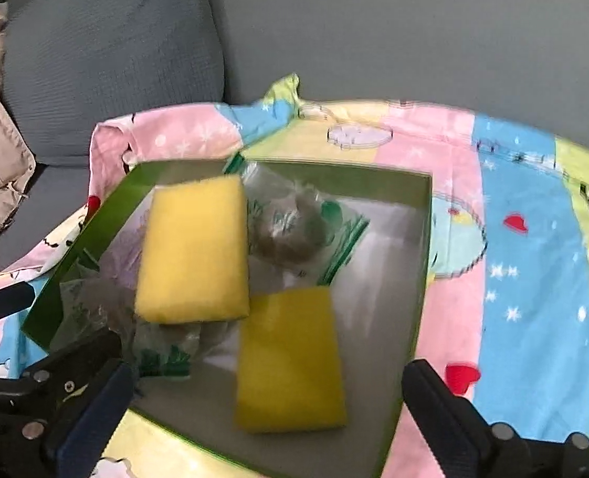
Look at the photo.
Q: Depth to the bag at (295, 227), please. Use centimetres. No need to be exact.
A: 22cm
Q: Which of pixel (82, 88) and pixel (16, 129) is at the front, depth-wise?
A: Pixel (82, 88)
Q: How far are the bag at (295, 227) and pixel (465, 381) from each other in centimetres? No need to be exact.
A: 16cm
Q: Which is nearer to the camera, would you say: pixel (30, 187) or pixel (261, 170)?
A: Pixel (261, 170)
Q: Would you say pixel (297, 73) is behind pixel (465, 381), depth-wise, from the camera's view?
A: Yes
